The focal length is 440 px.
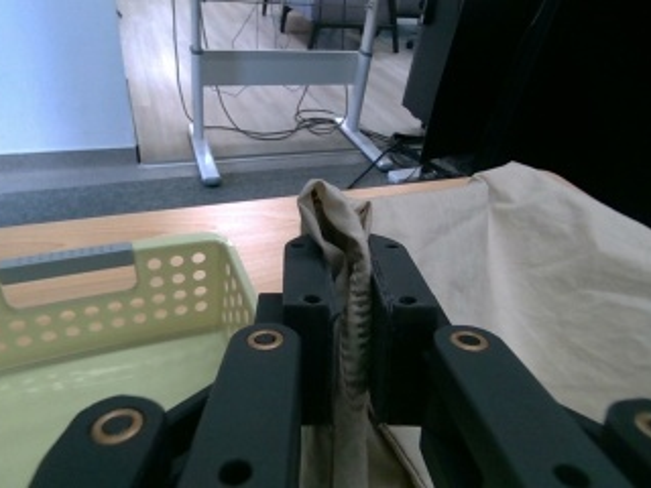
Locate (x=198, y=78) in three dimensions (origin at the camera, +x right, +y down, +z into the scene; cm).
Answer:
(-50.6, -65.7, 172.3)

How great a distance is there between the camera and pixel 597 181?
1.38m

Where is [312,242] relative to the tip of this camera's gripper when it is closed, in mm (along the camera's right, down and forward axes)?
(-7, -8, -15)

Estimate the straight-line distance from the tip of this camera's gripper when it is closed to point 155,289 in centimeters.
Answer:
22.8

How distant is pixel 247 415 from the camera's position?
54 mm

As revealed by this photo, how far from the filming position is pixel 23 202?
144.7 cm

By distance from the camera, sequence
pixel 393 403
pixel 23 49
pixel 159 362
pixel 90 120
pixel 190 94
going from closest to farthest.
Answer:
pixel 393 403, pixel 159 362, pixel 23 49, pixel 90 120, pixel 190 94

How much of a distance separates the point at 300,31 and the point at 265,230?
349.8cm

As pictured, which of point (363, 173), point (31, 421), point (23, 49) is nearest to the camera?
point (31, 421)

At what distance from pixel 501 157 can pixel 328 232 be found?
166.7cm

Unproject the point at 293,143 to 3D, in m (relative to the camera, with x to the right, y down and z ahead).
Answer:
(-0.151, -0.470, 2.060)

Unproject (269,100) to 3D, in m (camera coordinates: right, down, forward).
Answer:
(-0.311, -0.789, 2.415)

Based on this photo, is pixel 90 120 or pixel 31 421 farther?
pixel 90 120

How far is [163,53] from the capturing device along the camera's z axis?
9.226 feet

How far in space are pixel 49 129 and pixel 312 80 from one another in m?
1.06

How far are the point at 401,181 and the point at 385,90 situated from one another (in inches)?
48.24

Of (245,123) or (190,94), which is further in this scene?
(190,94)

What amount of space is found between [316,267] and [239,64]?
1.87 m

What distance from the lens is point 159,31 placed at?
3.19 m

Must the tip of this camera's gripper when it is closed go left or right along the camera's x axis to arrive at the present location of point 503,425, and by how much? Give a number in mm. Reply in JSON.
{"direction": "right", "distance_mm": 17}

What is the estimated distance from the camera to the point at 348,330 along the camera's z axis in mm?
87

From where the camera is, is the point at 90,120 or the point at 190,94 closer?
the point at 90,120

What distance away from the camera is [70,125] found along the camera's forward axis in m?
1.53

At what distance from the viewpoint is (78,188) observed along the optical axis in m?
1.55

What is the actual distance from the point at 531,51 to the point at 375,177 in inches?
28.32

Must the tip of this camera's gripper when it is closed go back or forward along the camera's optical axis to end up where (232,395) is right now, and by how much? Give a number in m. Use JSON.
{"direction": "back", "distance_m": 0.057}

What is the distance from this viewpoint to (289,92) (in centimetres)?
255.8
